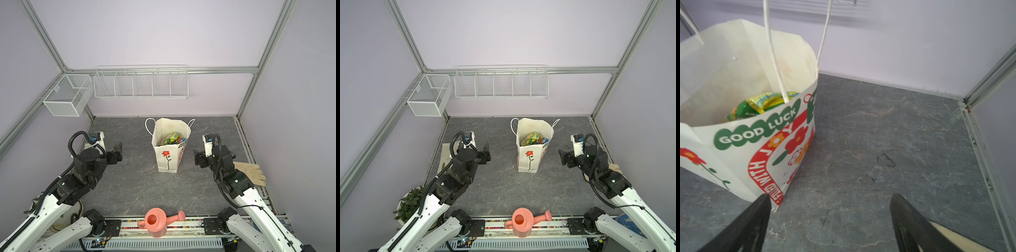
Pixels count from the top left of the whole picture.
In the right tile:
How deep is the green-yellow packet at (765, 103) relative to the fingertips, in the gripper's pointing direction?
0.136 meters

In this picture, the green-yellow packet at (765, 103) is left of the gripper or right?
left

